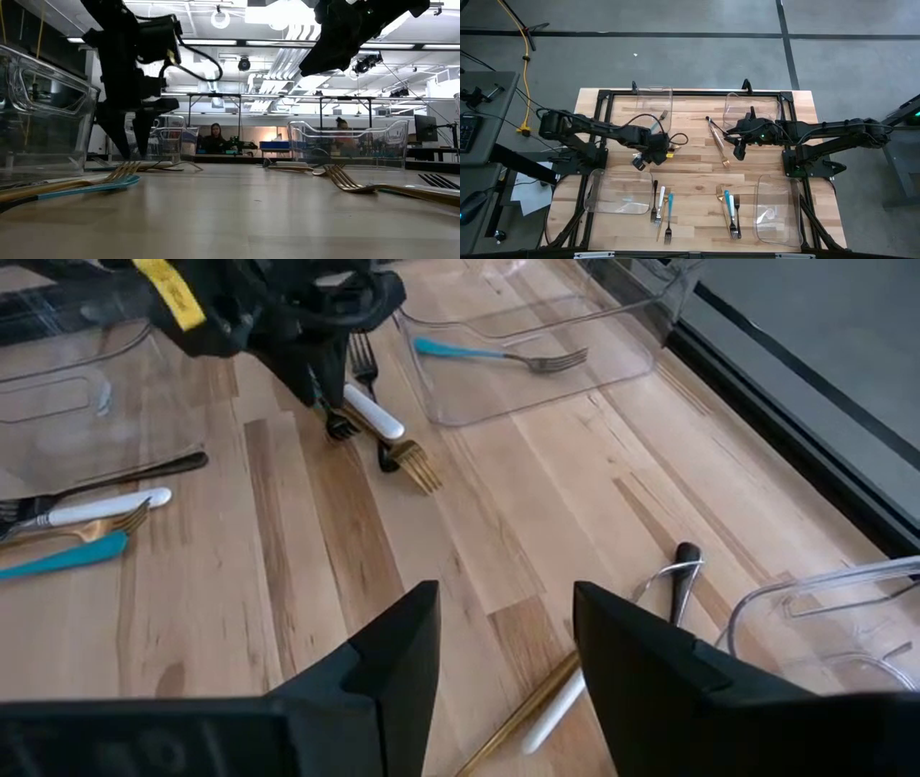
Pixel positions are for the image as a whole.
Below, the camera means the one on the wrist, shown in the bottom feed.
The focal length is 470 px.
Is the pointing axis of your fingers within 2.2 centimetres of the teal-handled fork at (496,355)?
No
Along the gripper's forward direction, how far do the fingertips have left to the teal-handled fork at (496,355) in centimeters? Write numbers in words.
Thirty-nine centimetres
